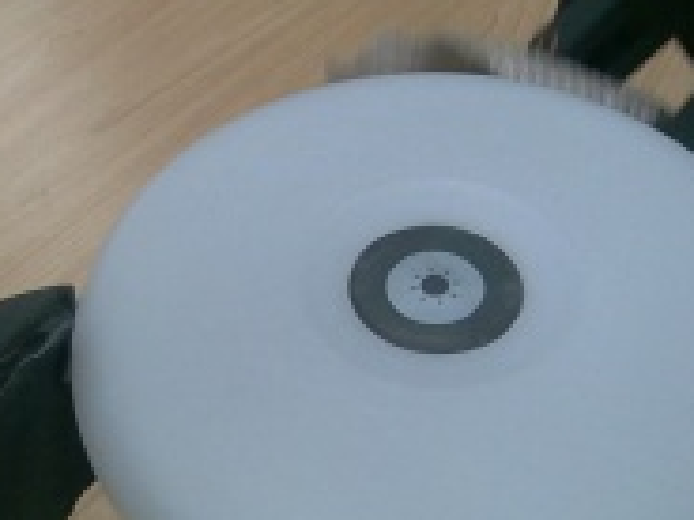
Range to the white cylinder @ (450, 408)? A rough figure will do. about 7 cm
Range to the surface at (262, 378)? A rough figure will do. about 7 cm
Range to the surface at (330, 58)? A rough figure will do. about 33 cm
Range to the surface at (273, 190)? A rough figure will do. about 9 cm
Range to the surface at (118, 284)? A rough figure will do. about 8 cm
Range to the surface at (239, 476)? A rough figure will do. about 6 cm
